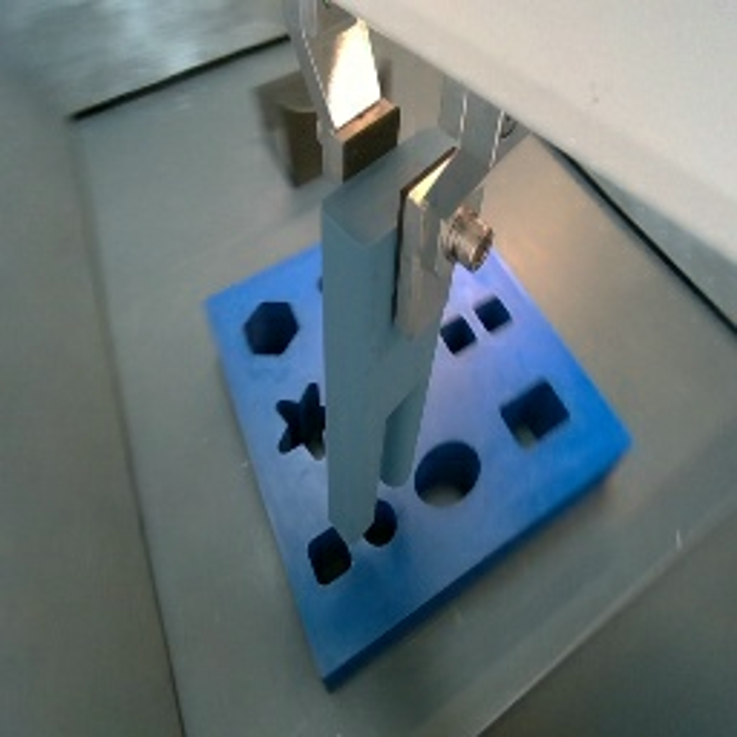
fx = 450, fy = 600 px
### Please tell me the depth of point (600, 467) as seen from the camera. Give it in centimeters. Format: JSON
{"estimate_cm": 28.8}

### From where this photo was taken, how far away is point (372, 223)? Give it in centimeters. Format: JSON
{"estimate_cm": 11.9}

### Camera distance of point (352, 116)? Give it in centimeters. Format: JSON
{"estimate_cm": 12.7}

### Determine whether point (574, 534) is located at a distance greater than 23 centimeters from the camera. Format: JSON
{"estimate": true}

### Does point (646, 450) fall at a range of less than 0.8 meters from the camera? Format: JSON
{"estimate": true}

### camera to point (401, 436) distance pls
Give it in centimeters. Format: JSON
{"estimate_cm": 21.6}

